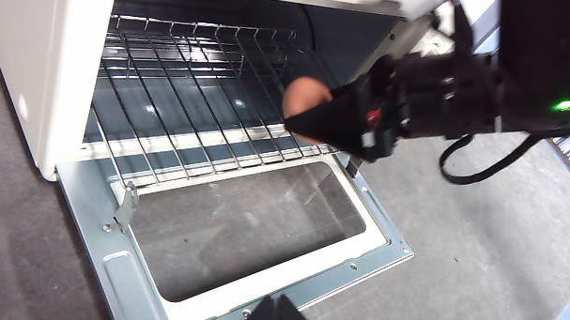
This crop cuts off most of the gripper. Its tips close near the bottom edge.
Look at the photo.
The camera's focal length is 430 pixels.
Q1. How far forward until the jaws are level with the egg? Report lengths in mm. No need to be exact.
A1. 260 millimetres

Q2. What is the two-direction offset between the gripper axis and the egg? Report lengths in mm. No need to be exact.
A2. Right 23 millimetres / up 33 millimetres

